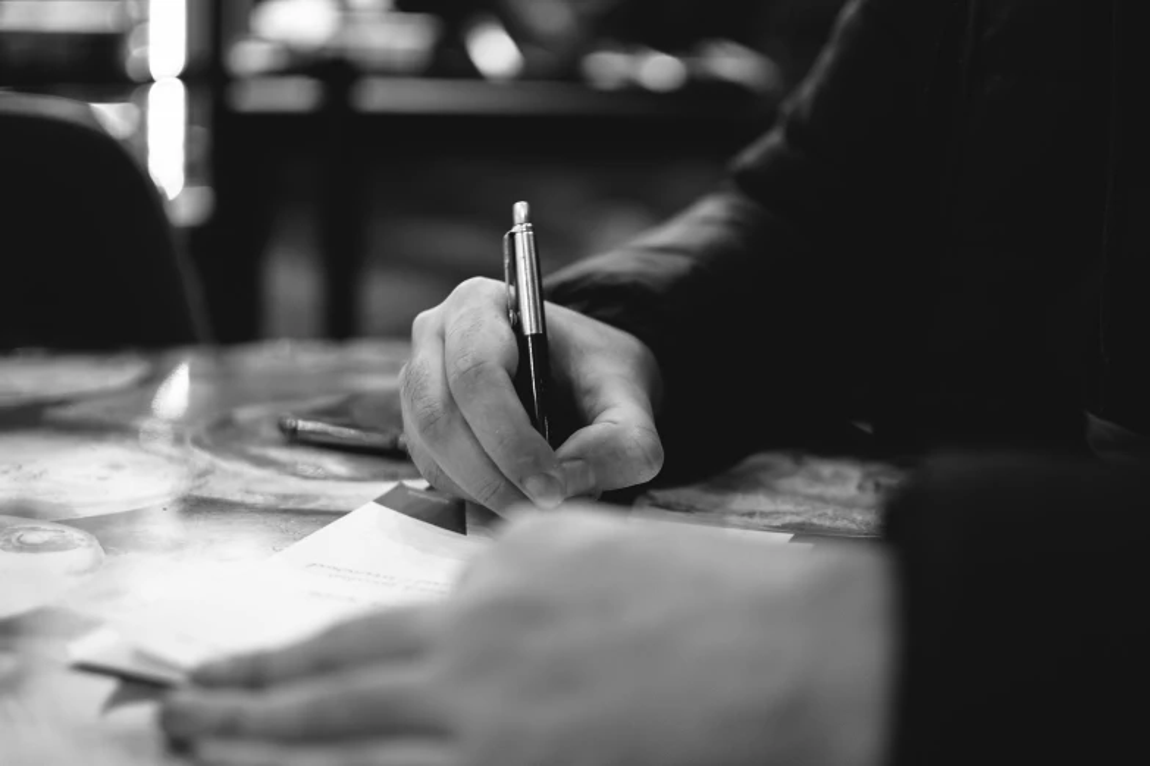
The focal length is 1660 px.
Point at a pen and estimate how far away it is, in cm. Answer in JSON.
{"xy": [528, 314], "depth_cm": 66.6}
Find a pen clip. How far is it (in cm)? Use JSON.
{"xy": [510, 279], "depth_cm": 69.1}
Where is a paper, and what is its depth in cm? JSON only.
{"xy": [295, 590], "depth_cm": 56.7}
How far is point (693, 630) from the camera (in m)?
0.450
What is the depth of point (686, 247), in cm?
80.8
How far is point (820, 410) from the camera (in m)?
0.837
